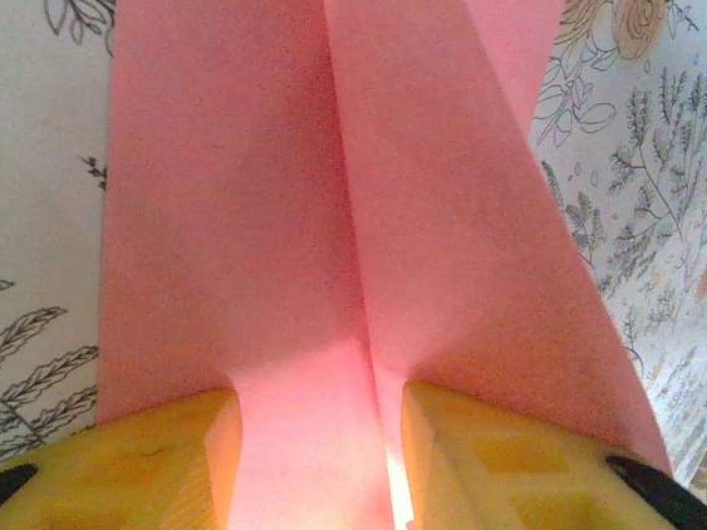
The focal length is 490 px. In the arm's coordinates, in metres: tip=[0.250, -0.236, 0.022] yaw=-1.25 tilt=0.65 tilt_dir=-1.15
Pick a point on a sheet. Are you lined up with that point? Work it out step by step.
Sheet: pixel (343, 178)
Spot straight below the gripper: (292, 384)
Error right in the picture ~ 0.013 m
Error up in the picture ~ 0.042 m
Picture right, in the arm's axes = (cos(yaw), sin(yaw)) = (cos(-1.25), sin(-1.25)) = (0.315, -0.949)
Picture up, in the arm's axes = (-sin(yaw), cos(yaw)) = (0.949, 0.315)
Move = error right * picture right + error up * picture up = 0.013 * (0.315, -0.949) + 0.042 * (0.949, 0.315) = (0.044, 0.001) m
New position = tip + move = (0.250, -0.236) + (0.044, 0.001) = (0.294, -0.235) m
Length of the move = sqrt(0.044**2 + 0.001**2) = 0.044 m
Lined up (within 0.02 m)? 0.044 >= 0.02, so no
